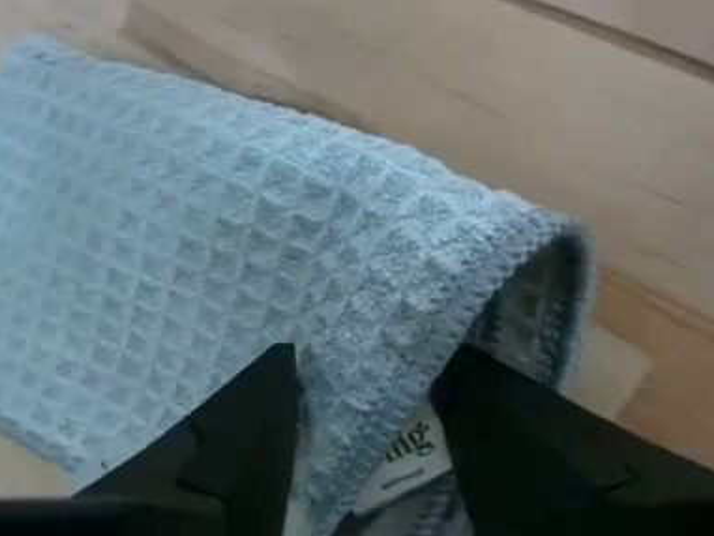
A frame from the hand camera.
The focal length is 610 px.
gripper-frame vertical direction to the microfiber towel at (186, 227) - up
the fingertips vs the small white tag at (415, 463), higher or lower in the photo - higher
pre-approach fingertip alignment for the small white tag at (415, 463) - 0.2 inches right; 0.5 inches down
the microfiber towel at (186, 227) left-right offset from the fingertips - 1.5 inches left
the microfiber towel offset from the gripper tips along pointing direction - 0.8 inches
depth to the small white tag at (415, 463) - 4.3 inches
